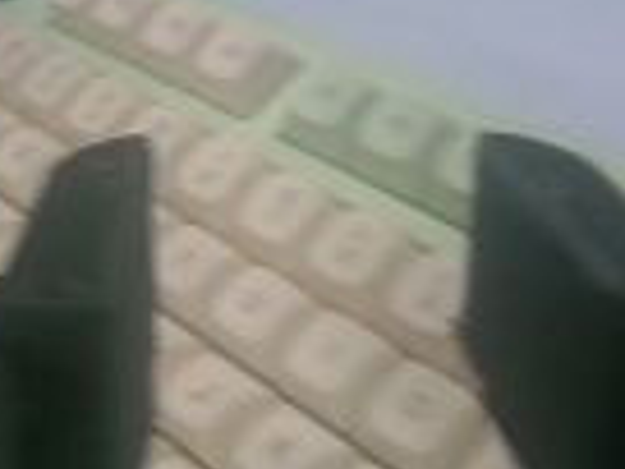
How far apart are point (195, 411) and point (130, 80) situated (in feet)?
0.313

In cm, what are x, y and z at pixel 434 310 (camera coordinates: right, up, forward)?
(2.0, -1.3, 17.4)

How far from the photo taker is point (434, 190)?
0.191 metres

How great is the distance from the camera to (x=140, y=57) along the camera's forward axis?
0.775 ft

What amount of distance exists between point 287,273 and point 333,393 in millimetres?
30

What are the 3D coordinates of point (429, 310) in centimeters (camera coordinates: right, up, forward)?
(2.0, -1.3, 17.4)

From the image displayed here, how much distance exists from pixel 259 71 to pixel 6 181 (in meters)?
0.062

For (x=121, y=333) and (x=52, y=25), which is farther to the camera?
(x=52, y=25)

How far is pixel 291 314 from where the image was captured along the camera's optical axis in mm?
183

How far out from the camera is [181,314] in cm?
19.2

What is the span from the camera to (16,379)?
0.077 m

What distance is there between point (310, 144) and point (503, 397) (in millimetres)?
116

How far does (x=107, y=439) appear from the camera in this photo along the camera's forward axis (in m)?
0.080

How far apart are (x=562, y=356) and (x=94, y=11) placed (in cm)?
18.6

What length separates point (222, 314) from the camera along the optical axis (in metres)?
0.186

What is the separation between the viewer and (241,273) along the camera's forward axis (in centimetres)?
19.1

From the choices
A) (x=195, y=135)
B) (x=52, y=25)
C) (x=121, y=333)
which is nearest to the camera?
(x=121, y=333)

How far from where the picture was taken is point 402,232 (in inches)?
7.31

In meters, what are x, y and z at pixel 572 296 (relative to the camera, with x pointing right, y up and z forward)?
(0.022, -0.005, 0.086)

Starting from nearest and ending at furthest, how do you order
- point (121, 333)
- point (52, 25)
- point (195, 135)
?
point (121, 333)
point (195, 135)
point (52, 25)

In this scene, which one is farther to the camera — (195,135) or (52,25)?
(52,25)
